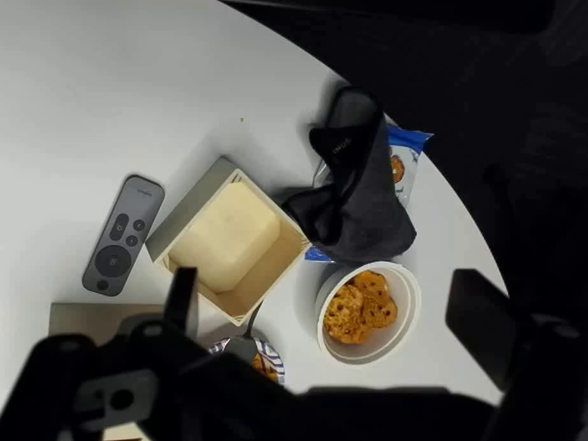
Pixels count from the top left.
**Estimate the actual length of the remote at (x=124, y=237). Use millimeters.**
It's about 144 millimeters long.

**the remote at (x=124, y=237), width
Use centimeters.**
4.6 centimeters, roughly.

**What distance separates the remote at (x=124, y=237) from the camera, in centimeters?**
Roughly 52.3 centimeters.

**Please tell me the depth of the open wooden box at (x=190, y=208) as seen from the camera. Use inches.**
About 19.9 inches.

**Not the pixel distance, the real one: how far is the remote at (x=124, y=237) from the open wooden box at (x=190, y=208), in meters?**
Around 0.083 meters.

